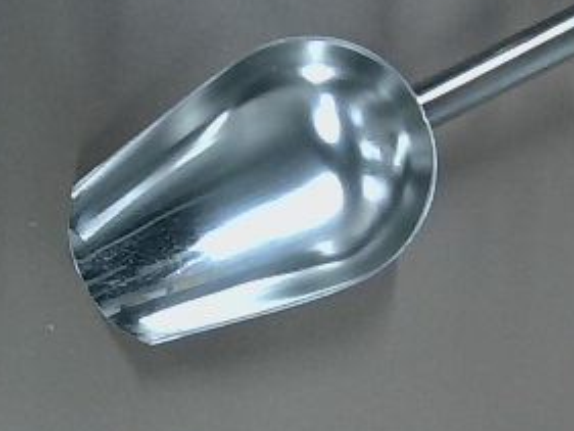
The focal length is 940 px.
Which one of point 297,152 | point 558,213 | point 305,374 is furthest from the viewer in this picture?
point 558,213

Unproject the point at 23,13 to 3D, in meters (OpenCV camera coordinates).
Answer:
(-0.109, -0.084, 0.392)

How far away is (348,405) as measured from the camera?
0.40 meters

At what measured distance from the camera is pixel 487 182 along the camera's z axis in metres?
0.42

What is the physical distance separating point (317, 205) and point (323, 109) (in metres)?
0.04

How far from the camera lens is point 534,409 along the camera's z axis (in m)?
0.41

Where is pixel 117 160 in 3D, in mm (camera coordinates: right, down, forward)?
(-67, -22, 374)

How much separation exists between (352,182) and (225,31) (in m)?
0.09

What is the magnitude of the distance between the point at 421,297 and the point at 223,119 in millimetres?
117

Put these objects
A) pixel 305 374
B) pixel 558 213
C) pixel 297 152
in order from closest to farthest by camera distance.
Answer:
pixel 297 152
pixel 305 374
pixel 558 213

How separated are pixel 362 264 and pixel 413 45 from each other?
10.6 centimetres

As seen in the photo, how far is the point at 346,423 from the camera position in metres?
0.40

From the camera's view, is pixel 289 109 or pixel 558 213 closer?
pixel 289 109

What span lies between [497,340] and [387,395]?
54 mm

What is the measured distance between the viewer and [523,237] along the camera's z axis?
0.42m

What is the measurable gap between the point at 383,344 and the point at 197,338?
0.262 feet

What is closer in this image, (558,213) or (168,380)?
(168,380)

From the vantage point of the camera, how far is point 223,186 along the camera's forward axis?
14.57 inches

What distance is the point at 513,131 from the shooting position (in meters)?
0.43

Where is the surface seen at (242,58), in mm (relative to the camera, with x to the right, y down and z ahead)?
(-18, -61, 374)

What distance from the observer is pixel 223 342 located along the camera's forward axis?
1.285 ft

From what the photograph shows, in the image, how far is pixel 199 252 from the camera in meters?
0.37

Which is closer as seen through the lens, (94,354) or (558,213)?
(94,354)
